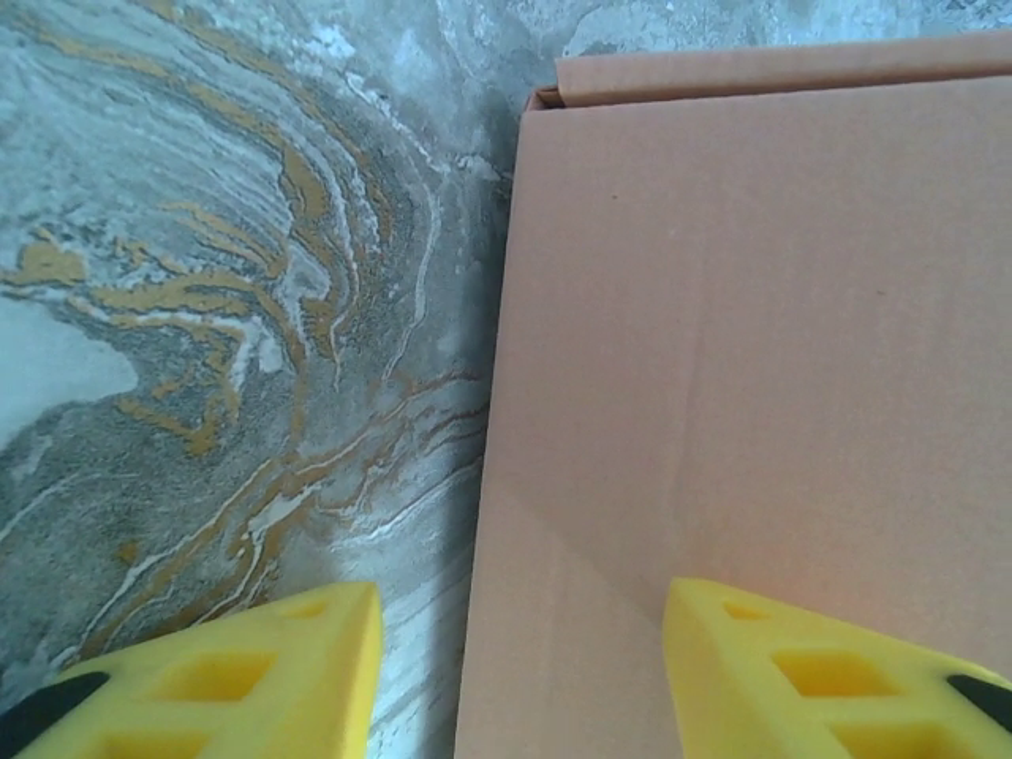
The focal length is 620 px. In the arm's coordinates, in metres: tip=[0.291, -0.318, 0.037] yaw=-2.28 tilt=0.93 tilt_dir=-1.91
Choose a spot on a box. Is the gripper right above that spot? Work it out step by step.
Box: pixel (753, 388)
Where the gripper would land: (409, 567)
Gap right in the image ~ 0.019 m
Gap up in the image ~ 0.035 m
Image right, in the arm's axes = (cos(yaw), sin(yaw)) = (cos(-2.28), sin(-2.28)) = (-0.651, -0.759)
Image up, in the arm's axes = (-sin(yaw), cos(yaw)) = (0.759, -0.651)
Move = gap right * image right + gap up * image up = 0.019 * (-0.651, -0.759) + 0.035 * (0.759, -0.651) = (0.014, -0.037) m
New position = tip + move = (0.291, -0.318) + (0.014, -0.037) = (0.305, -0.355) m
Length of the move = sqrt(0.014**2 + (-0.037)**2) = 0.040 m
Lined up (within 0.02 m)? 0.040 >= 0.02, so no
